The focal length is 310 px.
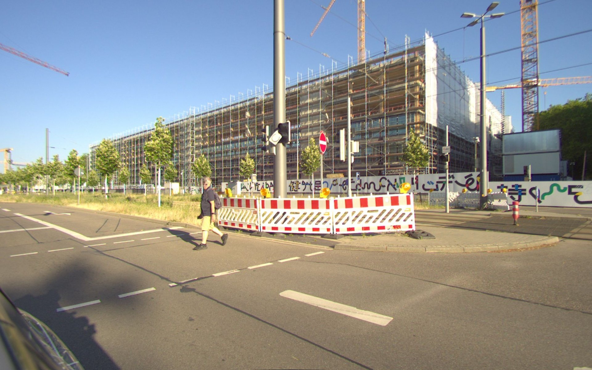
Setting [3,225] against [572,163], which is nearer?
[3,225]

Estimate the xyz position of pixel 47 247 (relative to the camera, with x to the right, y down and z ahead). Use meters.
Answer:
(-6.20, 1.58, 7.84)

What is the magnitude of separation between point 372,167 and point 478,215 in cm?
3407

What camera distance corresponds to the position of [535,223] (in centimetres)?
1128

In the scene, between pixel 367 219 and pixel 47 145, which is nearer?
pixel 367 219

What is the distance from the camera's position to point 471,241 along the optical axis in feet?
22.3

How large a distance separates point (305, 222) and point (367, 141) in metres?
39.5

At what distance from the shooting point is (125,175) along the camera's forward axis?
6384cm

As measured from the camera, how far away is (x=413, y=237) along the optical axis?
7.51 m

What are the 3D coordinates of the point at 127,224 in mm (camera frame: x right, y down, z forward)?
(-6676, 1596, 12546)

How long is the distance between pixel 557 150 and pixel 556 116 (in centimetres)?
4407

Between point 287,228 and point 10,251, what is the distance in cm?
679

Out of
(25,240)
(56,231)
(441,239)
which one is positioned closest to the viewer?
(441,239)

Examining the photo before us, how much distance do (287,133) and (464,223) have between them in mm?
50110

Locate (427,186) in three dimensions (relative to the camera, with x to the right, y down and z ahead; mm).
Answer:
(14574, 270, 32949)

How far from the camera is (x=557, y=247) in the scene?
6546 millimetres

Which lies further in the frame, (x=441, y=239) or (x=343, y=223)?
(x=343, y=223)

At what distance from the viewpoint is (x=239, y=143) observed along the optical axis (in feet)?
231

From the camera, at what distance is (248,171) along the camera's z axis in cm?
3613

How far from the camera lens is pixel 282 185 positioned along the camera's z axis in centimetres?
5161

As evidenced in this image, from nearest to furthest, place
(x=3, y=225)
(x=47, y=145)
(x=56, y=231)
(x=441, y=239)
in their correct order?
(x=441, y=239)
(x=56, y=231)
(x=3, y=225)
(x=47, y=145)

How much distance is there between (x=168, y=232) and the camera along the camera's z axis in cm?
1002

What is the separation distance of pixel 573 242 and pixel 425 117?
3708 centimetres
